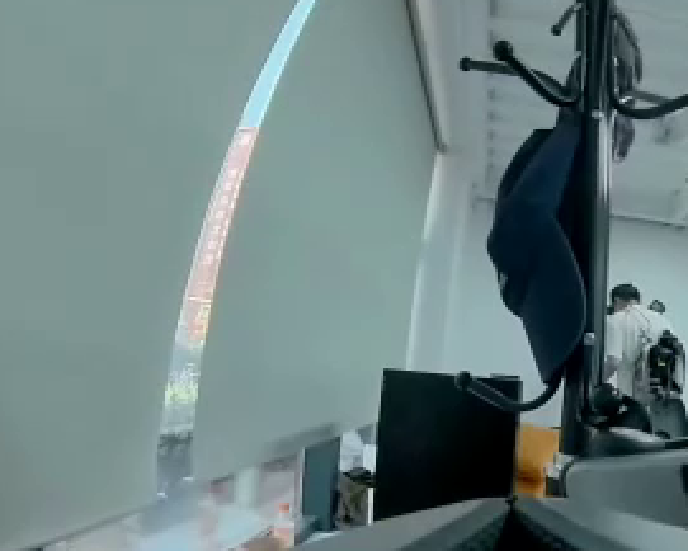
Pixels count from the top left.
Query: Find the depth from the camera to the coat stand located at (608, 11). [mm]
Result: 367 mm
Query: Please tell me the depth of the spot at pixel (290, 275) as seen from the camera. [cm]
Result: 105.0 cm
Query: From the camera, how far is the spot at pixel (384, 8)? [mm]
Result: 1350 mm
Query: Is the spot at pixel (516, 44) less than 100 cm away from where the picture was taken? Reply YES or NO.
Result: NO
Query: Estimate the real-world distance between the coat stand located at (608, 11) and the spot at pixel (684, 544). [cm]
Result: 57.6 cm
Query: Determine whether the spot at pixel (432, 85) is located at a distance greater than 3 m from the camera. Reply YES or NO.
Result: NO
